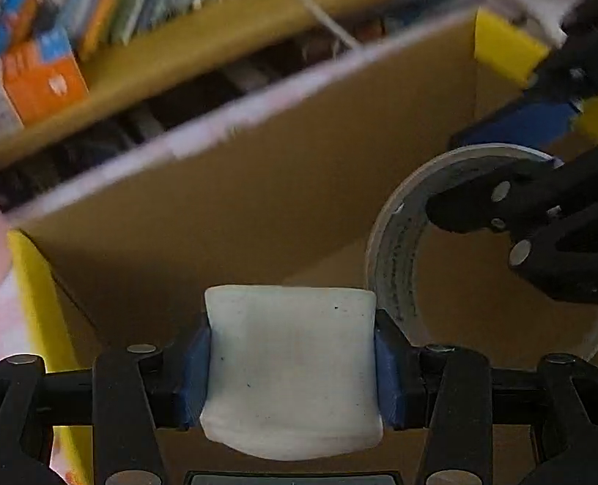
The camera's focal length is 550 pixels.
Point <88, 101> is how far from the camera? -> 37.8 centimeters
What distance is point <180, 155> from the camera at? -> 21.3 centimeters
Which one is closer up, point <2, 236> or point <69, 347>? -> point <69, 347>
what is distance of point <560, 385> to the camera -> 8.4 centimeters
